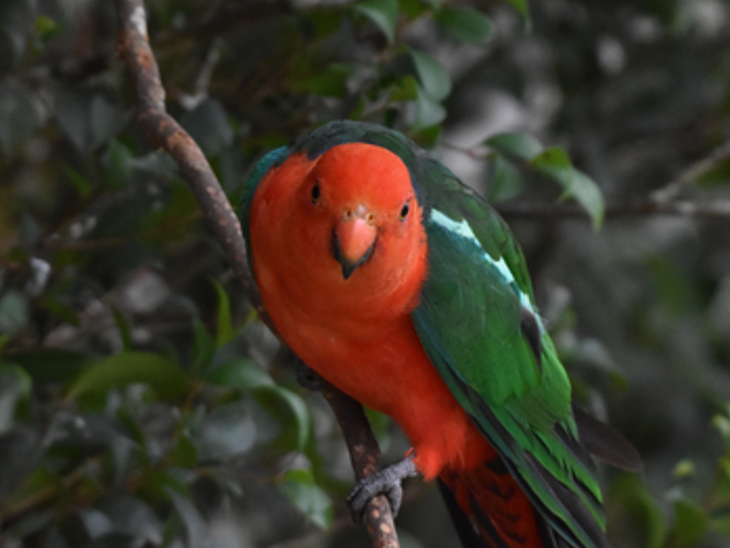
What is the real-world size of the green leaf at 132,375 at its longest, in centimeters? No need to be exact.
4
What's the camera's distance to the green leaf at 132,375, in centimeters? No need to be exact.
54
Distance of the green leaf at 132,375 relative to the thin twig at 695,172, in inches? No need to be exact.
11
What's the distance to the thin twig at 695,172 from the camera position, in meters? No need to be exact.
0.67
